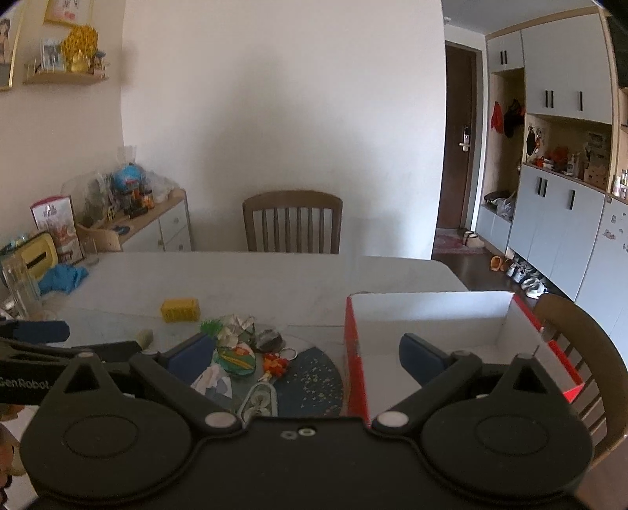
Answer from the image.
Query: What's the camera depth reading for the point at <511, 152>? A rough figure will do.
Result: 8 ft
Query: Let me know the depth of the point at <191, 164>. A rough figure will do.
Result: 4 ft
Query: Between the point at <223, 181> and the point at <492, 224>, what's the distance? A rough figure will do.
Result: 8 ft
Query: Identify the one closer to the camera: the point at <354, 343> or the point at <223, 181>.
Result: the point at <354, 343>
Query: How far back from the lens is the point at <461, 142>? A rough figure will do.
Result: 9 ft
